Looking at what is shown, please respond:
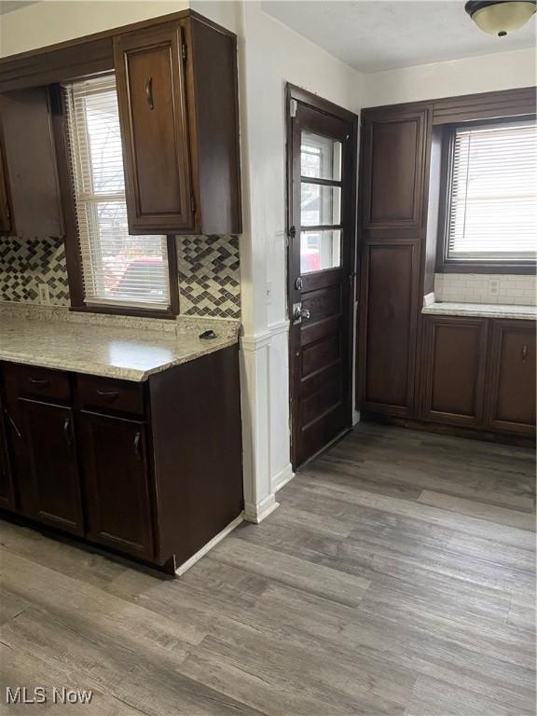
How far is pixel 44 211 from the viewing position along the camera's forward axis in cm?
298

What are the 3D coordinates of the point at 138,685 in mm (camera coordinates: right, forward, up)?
(-444, 1796, -1118)

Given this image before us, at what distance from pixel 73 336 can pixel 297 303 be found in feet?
4.10

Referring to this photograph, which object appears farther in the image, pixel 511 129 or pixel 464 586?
pixel 511 129

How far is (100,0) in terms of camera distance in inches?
90.6

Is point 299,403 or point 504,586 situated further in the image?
point 299,403

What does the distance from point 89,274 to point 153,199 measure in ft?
3.11

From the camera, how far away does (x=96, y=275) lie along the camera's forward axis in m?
3.05

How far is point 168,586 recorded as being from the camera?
2.29 meters

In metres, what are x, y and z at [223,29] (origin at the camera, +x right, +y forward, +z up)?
(-0.20, 2.28, 1.42)

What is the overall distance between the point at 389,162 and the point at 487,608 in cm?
280

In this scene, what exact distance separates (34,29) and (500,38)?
2.50m

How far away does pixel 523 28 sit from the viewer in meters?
2.85

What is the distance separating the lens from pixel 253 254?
2533 mm

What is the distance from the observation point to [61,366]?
7.46 ft

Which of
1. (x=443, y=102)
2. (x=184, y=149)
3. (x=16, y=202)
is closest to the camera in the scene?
(x=184, y=149)

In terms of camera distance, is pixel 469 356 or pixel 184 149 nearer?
pixel 184 149

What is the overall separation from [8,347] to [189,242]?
39.7 inches

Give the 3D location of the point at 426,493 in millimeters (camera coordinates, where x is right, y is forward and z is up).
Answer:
(918, 3059, -788)

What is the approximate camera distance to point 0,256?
342 centimetres

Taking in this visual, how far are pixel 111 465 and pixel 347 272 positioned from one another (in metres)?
2.16

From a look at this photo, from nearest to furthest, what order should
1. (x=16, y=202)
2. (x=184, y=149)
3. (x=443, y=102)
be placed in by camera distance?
(x=184, y=149), (x=16, y=202), (x=443, y=102)

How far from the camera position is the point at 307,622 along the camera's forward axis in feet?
6.81
